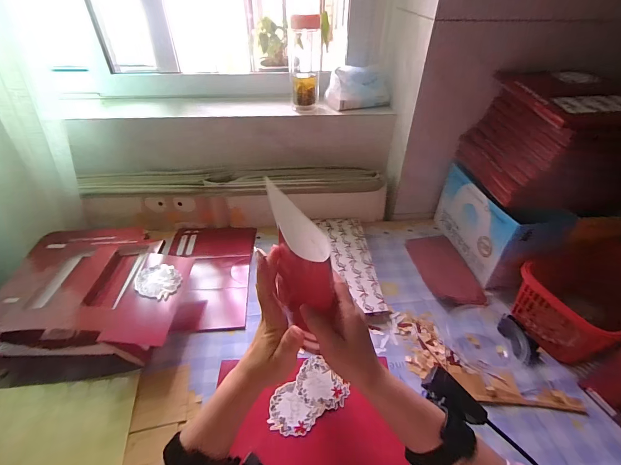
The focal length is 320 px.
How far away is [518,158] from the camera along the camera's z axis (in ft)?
1.737

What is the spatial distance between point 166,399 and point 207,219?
1.308ft

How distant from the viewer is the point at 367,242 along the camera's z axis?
2.316 ft

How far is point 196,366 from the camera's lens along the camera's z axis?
19.55 inches

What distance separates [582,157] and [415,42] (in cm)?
36.8

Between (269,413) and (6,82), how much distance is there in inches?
26.49

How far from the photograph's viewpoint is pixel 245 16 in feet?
3.172

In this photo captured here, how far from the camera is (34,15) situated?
1.767 feet

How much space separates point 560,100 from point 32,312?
3.048 ft

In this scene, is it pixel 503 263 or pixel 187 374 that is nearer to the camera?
pixel 187 374

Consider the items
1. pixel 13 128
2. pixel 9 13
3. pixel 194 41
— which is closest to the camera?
pixel 9 13

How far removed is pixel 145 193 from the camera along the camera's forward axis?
70.9 cm

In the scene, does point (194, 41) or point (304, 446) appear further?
point (194, 41)

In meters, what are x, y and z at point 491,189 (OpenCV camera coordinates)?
(0.325, -0.077, 0.569)

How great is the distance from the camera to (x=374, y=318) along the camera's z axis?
1.841 ft

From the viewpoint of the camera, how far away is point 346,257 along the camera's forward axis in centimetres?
66.1

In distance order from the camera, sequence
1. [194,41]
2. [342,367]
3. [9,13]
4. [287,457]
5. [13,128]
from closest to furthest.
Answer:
[342,367], [287,457], [9,13], [13,128], [194,41]

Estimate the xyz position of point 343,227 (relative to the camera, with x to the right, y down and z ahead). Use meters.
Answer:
(0.078, -0.012, 0.740)

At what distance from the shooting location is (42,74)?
21.65 inches

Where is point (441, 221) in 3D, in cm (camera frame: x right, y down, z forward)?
(30.7, -2.6, 74.5)

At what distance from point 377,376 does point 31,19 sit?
30.15 inches

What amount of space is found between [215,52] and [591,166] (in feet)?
3.338

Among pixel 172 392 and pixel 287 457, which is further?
pixel 172 392
